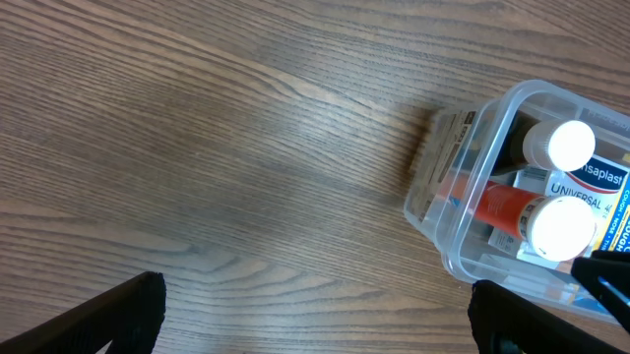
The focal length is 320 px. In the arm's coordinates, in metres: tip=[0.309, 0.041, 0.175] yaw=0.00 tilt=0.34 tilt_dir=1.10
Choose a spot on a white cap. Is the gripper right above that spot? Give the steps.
White cap: pixel (558, 143)
Going straight down, the gripper lands at: (280, 184)
Error right in the image ≈ 0.149 m
Error up in the image ≈ 0.042 m
Image right, in the arm's axes = (cos(yaw), sin(yaw)) = (cos(0.00), sin(0.00)) = (1.000, 0.000)
Image up, in the arm's axes = (-sin(yaw), cos(yaw)) = (0.000, 1.000)
Move = error right · image right + error up · image up = 0.149 · (1.000, 0.000) + 0.042 · (0.000, 1.000) = (0.149, 0.042) m
New position = tip + move = (0.309, 0.041) + (0.149, 0.042) = (0.458, 0.083) m
Distance to move = √(0.149² + 0.042²) = 0.155 m
Lined up (within 0.02 m)? 0.155 ≥ 0.02, so no
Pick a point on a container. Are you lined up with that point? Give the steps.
Container: pixel (458, 155)
Going straight down, the gripper lands at: (280, 184)
Error right in the image ≈ 0.119 m
Error up in the image ≈ 0.030 m
Image right, in the arm's axes = (cos(yaw), sin(yaw)) = (cos(0.00), sin(0.00)) = (1.000, 0.000)
Image up, in the arm's axes = (-sin(yaw), cos(yaw)) = (0.000, 1.000)
Move = error right · image right + error up · image up = 0.119 · (1.000, 0.000) + 0.030 · (0.000, 1.000) = (0.119, 0.030) m
New position = tip + move = (0.309, 0.041) + (0.119, 0.030) = (0.428, 0.071) m
Distance to move = √(0.119² + 0.030²) = 0.123 m
Lined up (within 0.02 m)? 0.123 ≥ 0.02, so no
